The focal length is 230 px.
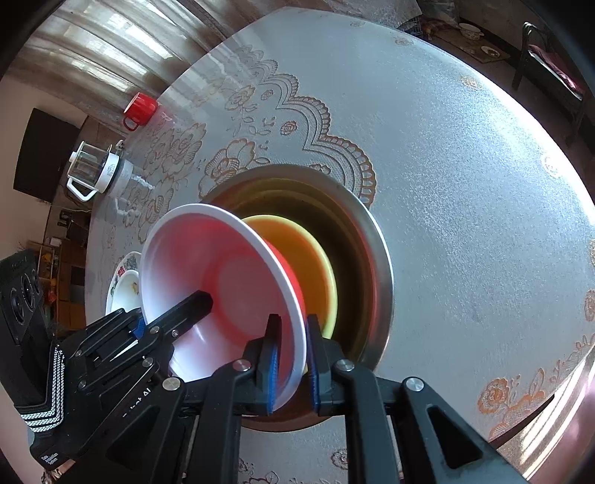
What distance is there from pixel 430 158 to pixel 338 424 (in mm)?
219

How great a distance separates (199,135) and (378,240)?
329 millimetres

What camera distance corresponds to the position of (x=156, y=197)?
319mm

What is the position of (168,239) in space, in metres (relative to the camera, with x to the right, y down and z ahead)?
(-0.070, -0.012, 0.117)

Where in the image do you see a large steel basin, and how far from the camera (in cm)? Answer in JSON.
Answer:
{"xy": [376, 245], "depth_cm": 10.4}

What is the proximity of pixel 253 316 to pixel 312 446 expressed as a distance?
0.410ft

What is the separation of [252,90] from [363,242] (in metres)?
0.30

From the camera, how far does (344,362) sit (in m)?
0.08

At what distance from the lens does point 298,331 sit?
85 mm

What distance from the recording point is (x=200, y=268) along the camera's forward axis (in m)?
0.14

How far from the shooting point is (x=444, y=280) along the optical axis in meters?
0.13

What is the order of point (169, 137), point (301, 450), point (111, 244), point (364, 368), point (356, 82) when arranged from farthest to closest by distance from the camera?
point (111, 244), point (169, 137), point (356, 82), point (301, 450), point (364, 368)

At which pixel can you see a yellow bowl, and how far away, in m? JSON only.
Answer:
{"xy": [316, 260], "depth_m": 0.117}

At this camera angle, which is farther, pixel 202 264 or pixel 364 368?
pixel 202 264

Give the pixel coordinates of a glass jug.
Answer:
[93,169]

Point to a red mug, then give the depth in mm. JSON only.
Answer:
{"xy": [139, 106], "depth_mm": 429}

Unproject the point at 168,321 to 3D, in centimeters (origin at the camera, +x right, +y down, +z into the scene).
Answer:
(-7.4, 3.7, 11.9)

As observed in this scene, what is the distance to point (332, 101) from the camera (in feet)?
0.65

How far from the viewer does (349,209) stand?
4.48 inches

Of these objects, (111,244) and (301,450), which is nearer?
(301,450)

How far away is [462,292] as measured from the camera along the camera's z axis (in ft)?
0.40
